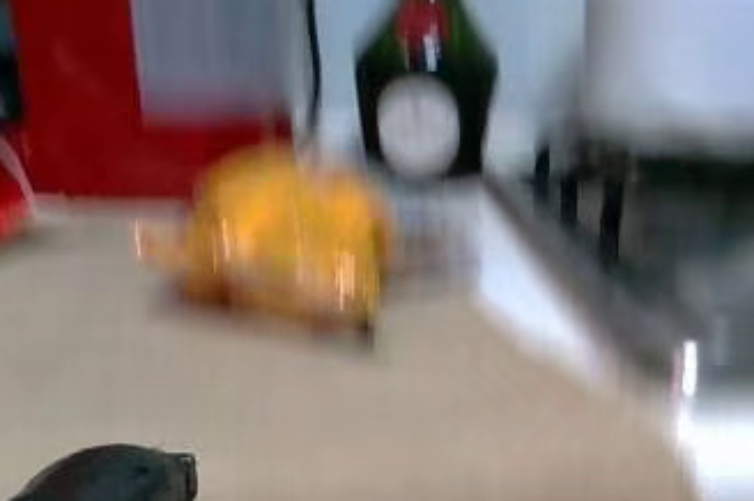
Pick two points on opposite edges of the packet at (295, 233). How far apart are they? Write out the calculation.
Actual size ≈ 6.9 cm
Edge pixels: (188, 212), (388, 253)
Size in pixels = √((388 − 188)² + (253 − 212)²) = 204 px
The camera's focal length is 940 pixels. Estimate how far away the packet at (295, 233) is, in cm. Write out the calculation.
Distance from the camera = focal length × actual size / size in pixels = 940 × 6.9 / 204 = 31.8 cm
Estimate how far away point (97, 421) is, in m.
0.238
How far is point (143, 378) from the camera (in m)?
0.271
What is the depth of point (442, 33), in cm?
61.8
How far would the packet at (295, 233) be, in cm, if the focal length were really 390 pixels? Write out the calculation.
Distance from the camera = focal length × actual size / size in pixels = 390 × 6.9 / 204 = 13.2 cm
